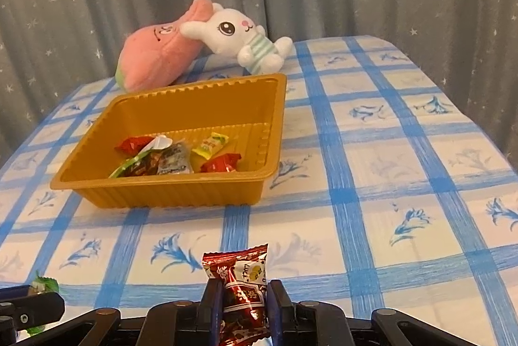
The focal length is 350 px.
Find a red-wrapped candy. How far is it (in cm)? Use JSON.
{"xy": [225, 161], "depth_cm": 39.1}
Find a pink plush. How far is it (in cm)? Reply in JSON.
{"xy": [155, 55], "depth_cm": 58.2}
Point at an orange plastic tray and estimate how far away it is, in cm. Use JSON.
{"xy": [243, 108], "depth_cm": 47.7}
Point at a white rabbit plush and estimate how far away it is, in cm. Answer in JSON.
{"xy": [230, 34], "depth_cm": 54.3}
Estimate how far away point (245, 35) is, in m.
0.555
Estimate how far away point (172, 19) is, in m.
0.824
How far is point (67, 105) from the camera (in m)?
0.742
